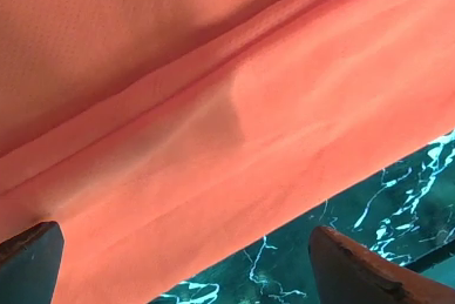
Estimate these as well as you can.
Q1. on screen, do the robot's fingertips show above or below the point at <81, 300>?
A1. Above.

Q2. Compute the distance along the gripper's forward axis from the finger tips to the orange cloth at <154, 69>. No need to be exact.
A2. Approximately 3 centimetres.

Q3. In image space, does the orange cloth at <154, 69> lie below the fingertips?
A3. No.

